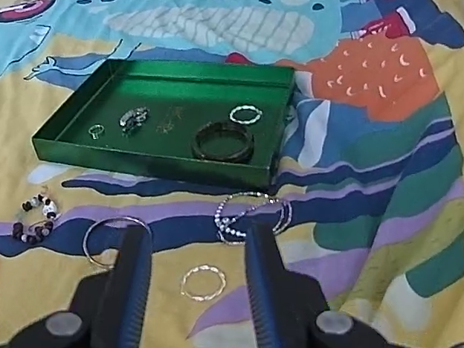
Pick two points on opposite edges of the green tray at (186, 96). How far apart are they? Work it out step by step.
Real span: about 31.3 cm
Edge pixels: (51, 116), (283, 129)
Span in pixels = sqrt((283 - 51)^2 + (129 - 116)^2) = 232 px
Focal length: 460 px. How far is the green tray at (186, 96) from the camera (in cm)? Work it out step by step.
Distance = focal length * real span / span in pixels = 460 * 31.3 / 232 = 62.1 cm
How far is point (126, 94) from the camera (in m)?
0.686
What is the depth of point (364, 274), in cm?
34.4
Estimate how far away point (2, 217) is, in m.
0.487
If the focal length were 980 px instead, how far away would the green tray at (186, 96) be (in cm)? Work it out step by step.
Distance = focal length * real span / span in pixels = 980 * 31.3 / 232 = 132.2 cm
